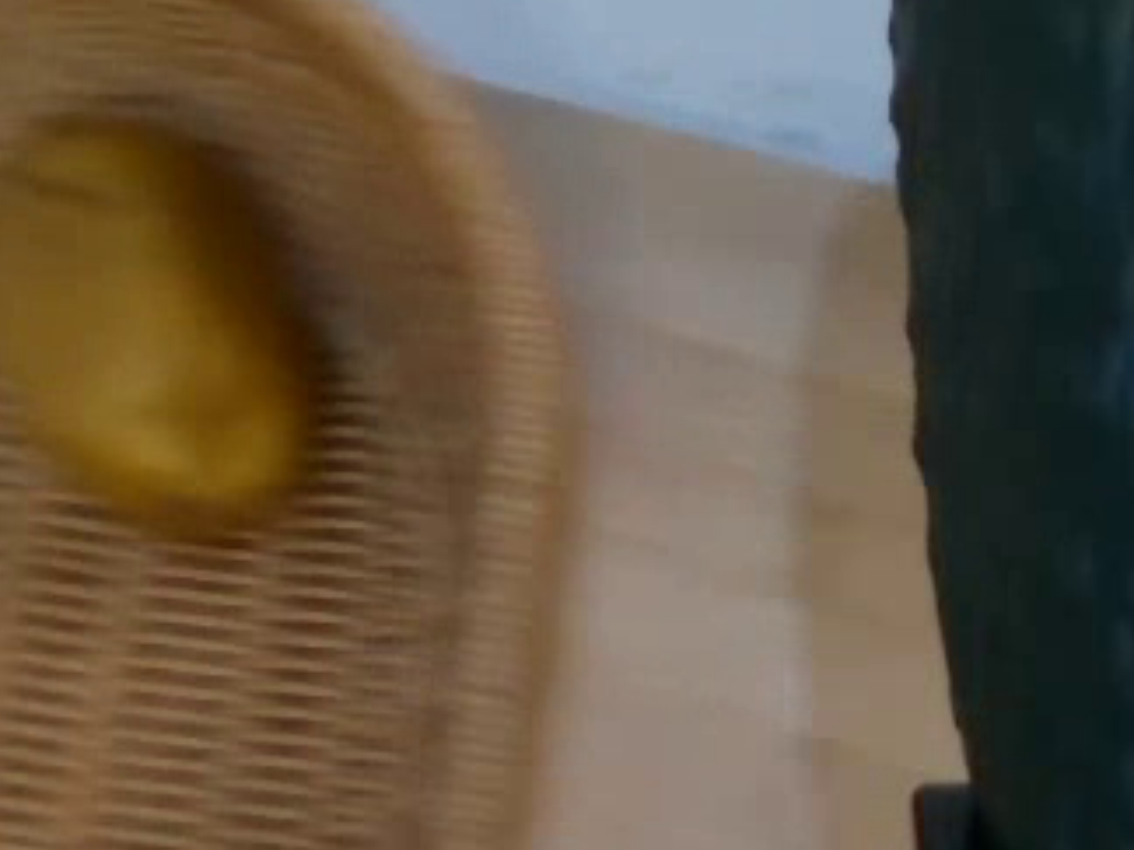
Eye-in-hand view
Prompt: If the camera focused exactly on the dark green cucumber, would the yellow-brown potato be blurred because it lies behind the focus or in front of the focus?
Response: behind the focus

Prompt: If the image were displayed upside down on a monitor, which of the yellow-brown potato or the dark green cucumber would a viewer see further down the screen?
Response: the yellow-brown potato

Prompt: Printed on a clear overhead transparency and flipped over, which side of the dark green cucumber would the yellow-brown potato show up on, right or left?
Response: right

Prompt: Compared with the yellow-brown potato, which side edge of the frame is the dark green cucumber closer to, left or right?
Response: right

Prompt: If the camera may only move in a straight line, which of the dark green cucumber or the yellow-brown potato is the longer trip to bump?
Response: the yellow-brown potato

